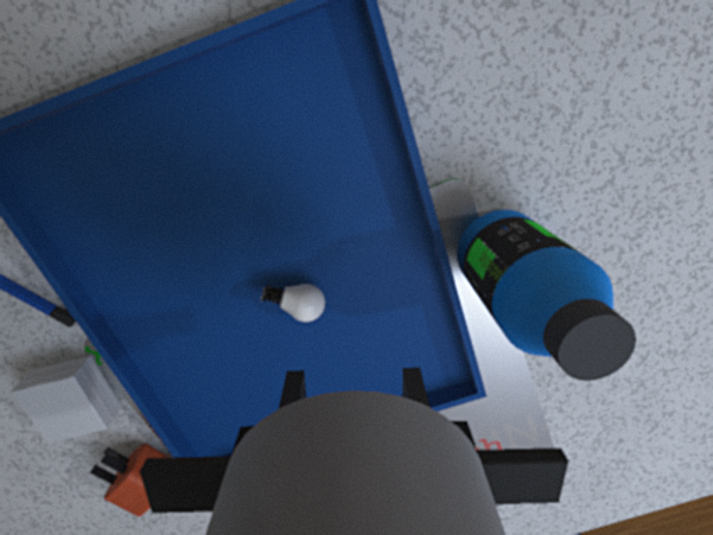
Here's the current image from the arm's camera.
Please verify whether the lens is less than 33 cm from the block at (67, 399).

Yes.

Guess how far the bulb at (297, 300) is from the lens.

Roughly 24.0 cm from the viewpoint.

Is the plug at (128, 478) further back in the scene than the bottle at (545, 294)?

Yes.

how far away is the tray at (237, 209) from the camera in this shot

Its depth is about 23.7 cm.

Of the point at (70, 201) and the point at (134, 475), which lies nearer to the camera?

Going with the point at (70, 201).

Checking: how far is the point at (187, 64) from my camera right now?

Somewhere near 20.8 cm.

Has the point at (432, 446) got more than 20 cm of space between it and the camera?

No.

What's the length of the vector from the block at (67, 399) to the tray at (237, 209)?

Estimated: 15.7 cm.

